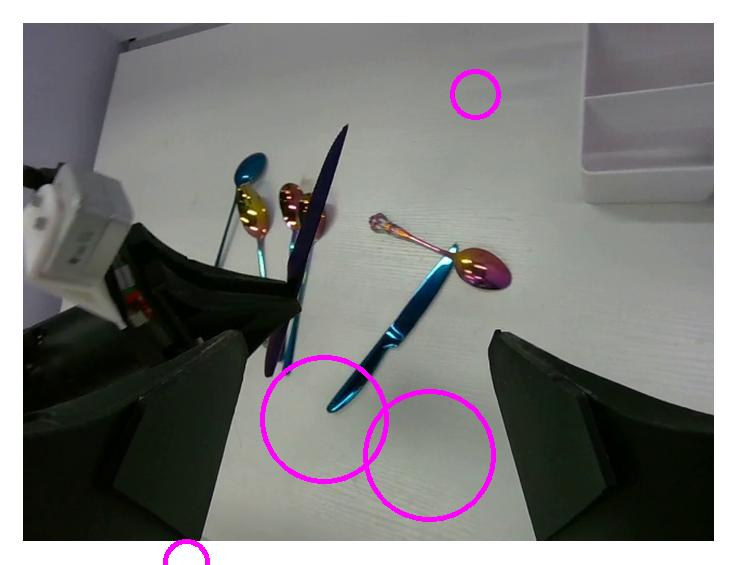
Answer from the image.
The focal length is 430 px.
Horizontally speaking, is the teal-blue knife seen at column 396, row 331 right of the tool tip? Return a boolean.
True

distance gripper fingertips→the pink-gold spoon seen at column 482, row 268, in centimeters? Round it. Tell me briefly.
approx 26 cm

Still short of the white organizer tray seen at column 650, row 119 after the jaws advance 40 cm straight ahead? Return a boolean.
False

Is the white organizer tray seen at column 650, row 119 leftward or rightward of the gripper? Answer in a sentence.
Pretty sure it's right.

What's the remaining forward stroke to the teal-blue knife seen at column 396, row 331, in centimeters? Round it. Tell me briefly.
Approx. 16 cm.

